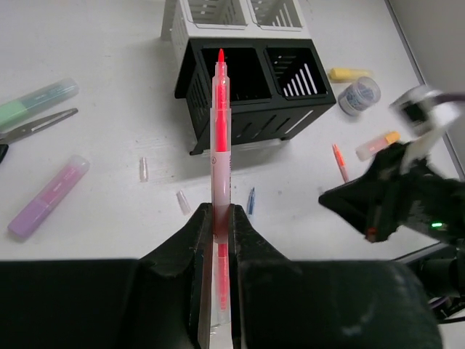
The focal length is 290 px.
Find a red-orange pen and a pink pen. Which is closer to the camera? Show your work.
Red-orange pen: pixel (338, 155), depth ~ 53.5 cm
Pink pen: pixel (33, 214), depth ~ 33.6 cm
Depths: 33.6 < 53.5
Closer: pink pen
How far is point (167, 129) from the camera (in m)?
0.439
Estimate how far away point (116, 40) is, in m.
0.452
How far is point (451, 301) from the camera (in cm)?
51.9
